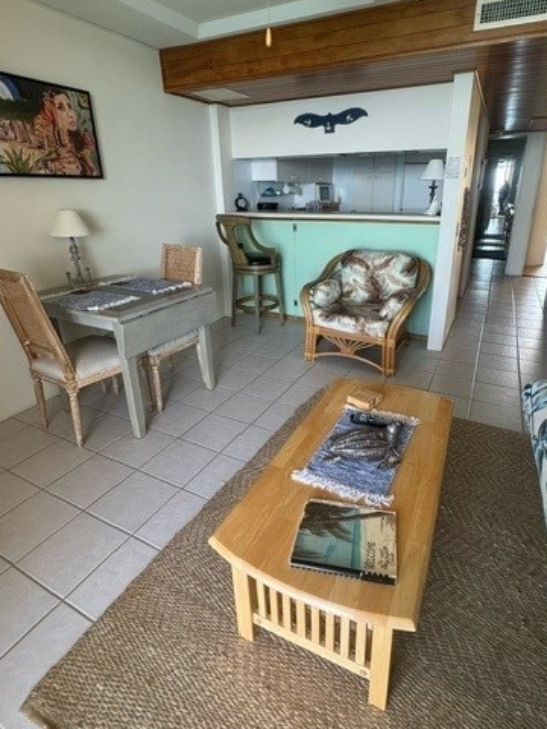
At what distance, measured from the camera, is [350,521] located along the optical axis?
1.21 metres

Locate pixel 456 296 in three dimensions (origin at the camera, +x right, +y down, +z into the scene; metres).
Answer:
(1.98, -0.74, 4.05)

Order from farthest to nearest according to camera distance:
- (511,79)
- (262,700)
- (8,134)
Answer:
(511,79) → (8,134) → (262,700)

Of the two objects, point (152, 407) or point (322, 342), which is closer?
point (152, 407)

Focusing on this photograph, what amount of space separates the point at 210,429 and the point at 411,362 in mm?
1725

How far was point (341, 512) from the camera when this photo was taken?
1.24 m

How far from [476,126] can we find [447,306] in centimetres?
167

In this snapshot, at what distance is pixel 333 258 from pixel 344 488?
8.40 feet

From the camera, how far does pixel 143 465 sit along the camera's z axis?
217cm

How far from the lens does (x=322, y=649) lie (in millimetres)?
1181

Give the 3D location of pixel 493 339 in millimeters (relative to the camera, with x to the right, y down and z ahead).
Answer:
(2078, -251, 3560)

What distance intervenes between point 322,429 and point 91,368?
136cm

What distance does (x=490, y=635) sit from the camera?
4.23 feet

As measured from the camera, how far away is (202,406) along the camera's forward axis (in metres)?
2.68

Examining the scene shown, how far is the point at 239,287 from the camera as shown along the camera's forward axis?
14.6 feet

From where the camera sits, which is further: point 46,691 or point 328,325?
point 328,325

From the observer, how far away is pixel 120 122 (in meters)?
2.95

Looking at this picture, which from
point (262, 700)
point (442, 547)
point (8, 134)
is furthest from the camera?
point (8, 134)

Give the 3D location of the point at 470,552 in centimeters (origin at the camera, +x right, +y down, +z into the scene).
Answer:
(78, 72, 156)

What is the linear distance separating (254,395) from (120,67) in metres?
2.63

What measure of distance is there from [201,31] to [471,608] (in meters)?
3.88

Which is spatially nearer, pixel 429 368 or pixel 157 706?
pixel 157 706

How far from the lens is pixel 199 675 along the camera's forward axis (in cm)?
127
